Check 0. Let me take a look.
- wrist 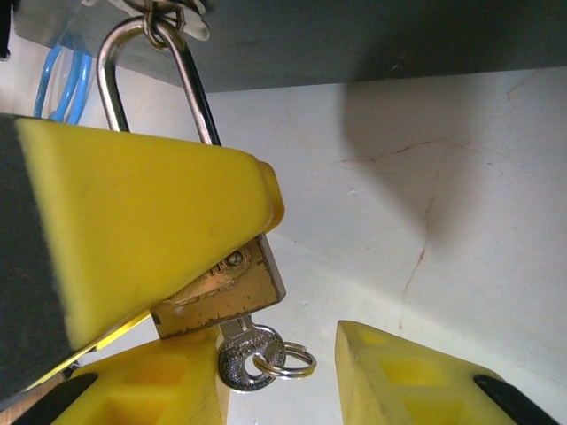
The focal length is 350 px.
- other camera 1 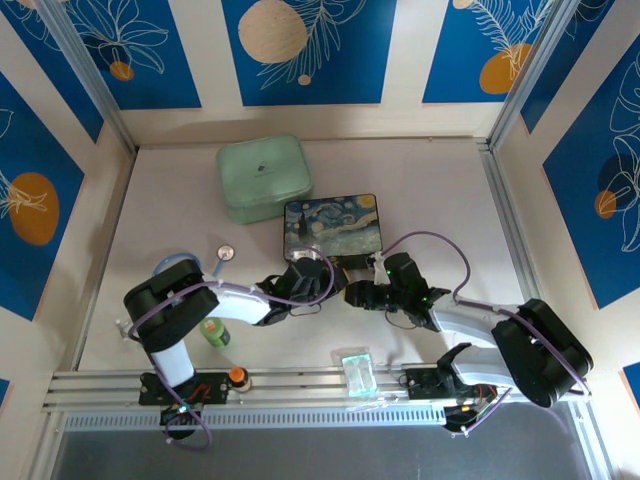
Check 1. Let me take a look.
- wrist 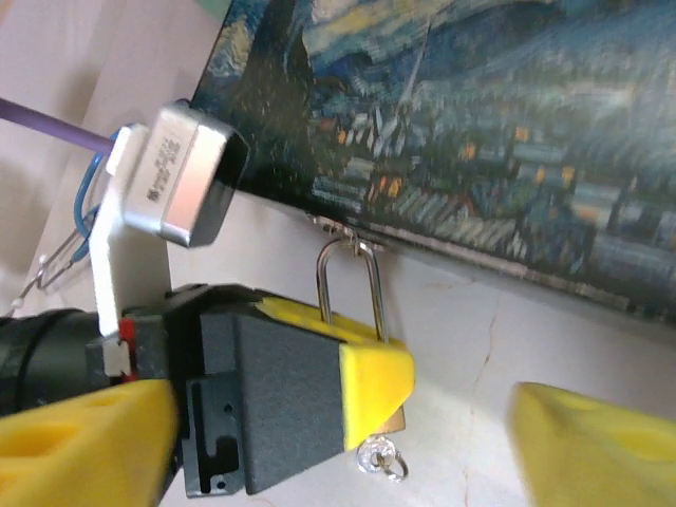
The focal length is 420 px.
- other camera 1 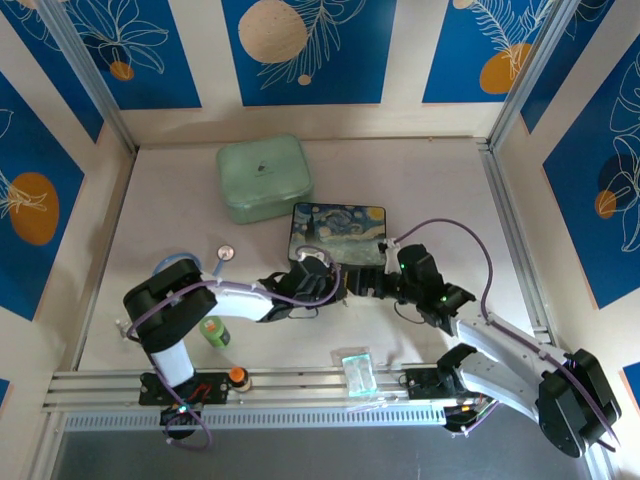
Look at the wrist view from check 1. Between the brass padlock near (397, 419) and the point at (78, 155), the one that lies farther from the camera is the point at (78, 155).
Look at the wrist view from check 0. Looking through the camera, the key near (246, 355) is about 7.7 cm away.
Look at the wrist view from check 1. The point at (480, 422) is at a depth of 17.1 cm.
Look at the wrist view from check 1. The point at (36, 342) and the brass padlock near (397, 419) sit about 13.0 cm from each other.
